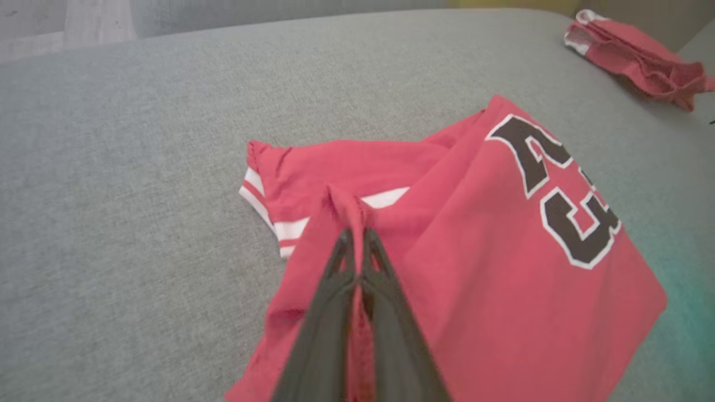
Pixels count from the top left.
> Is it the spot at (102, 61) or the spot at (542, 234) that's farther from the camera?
The spot at (102, 61)
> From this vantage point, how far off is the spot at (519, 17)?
37.4 cm
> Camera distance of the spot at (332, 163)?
14.6 cm
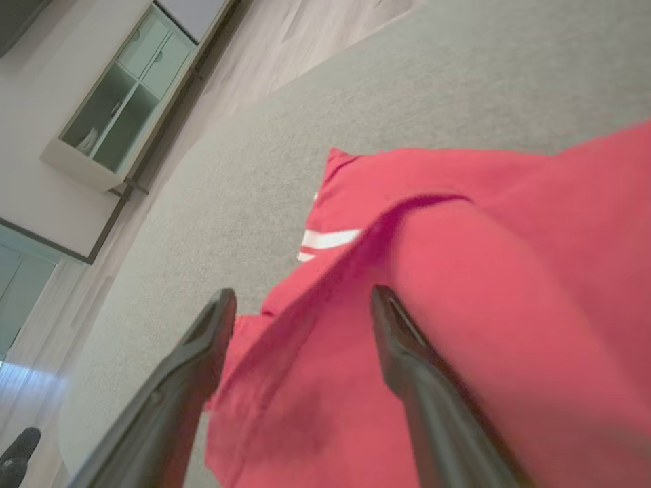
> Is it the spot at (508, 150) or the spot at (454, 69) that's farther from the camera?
The spot at (454, 69)
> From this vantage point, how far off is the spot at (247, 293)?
20.5 cm
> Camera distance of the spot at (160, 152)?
209.5 cm
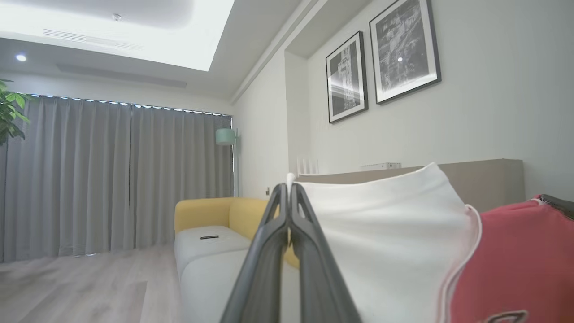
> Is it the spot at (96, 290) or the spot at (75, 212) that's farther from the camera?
The spot at (75, 212)
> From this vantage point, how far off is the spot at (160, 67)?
286.0 cm
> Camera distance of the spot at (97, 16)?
207.9 cm
